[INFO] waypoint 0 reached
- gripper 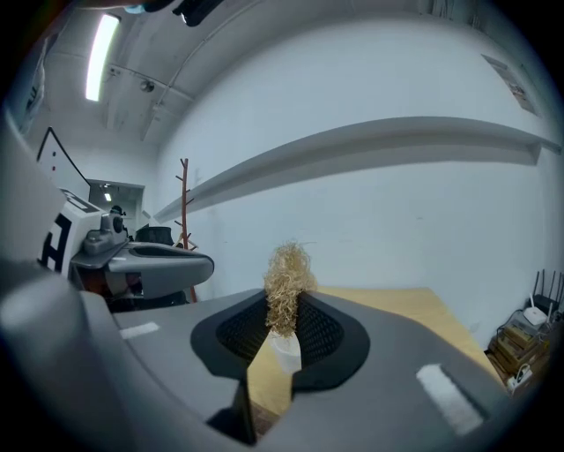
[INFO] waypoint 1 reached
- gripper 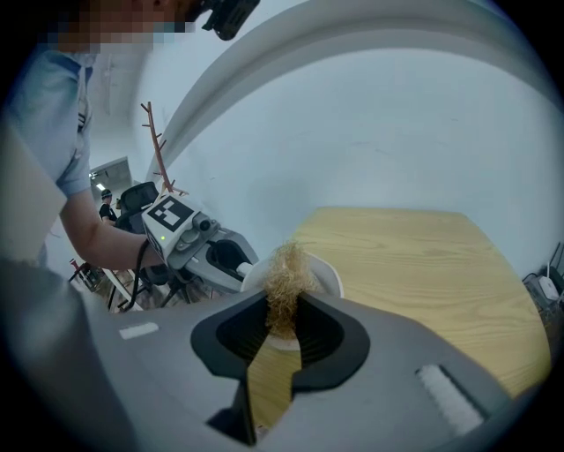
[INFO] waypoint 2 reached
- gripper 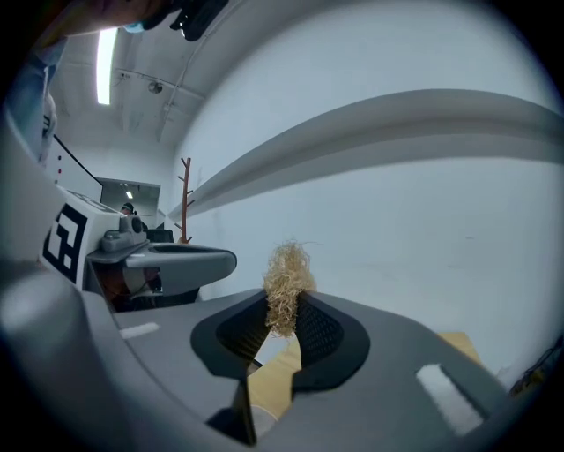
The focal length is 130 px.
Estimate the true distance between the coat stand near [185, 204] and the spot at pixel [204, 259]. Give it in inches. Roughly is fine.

40

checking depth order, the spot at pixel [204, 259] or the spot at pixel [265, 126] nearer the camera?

spot at pixel [204, 259]

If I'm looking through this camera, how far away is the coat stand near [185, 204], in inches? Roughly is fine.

35

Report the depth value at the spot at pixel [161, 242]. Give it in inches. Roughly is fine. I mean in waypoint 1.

5

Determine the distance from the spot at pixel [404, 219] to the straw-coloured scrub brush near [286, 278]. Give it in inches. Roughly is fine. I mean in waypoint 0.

27

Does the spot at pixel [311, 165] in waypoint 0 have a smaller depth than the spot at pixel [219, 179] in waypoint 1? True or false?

true

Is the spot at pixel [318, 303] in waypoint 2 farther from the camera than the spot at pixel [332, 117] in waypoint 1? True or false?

false

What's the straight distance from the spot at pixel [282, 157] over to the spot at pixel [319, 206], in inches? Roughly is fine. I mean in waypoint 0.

14

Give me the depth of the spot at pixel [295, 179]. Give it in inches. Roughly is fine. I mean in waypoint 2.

23

